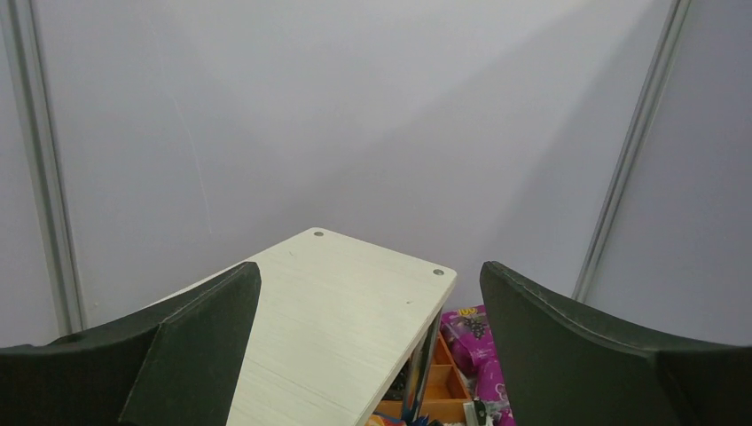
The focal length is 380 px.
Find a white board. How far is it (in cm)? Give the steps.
Location: (411, 124)
Opposite edges: (62, 162), (614, 162)
Span in the image = 614 - 62 = 552 px
True span: about 116.3 cm
Depth = focal length * true span / span in the image = 380 * 116.3 / 552 = 80.1 cm
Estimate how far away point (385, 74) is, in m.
0.718
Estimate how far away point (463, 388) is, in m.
0.674
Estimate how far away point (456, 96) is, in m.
0.775
